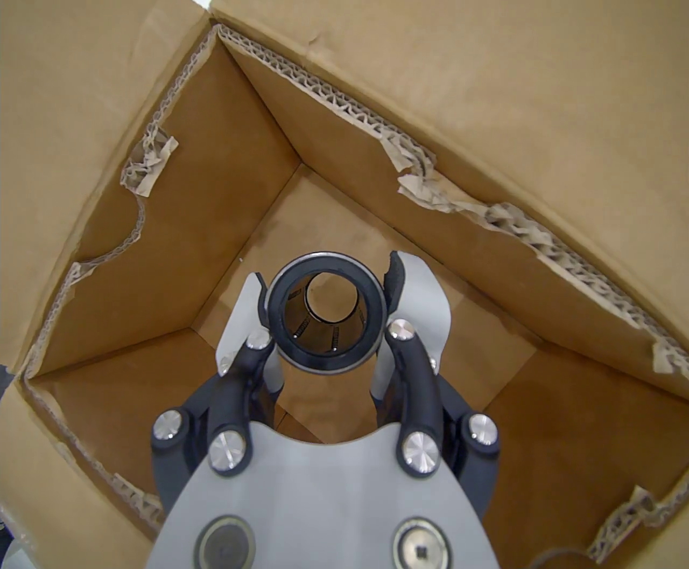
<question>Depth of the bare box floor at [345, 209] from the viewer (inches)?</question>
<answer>Looks like 9.9 inches.</answer>
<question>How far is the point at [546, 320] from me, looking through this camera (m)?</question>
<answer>Somewhere near 0.168 meters.</answer>
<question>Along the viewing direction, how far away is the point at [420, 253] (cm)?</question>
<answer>24.2 centimeters or so.</answer>
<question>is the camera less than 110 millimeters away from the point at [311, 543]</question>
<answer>yes</answer>
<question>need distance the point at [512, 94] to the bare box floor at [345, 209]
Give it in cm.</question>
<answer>About 17.9 centimeters apart.</answer>
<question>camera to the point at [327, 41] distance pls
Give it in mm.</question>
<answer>95 millimeters.</answer>
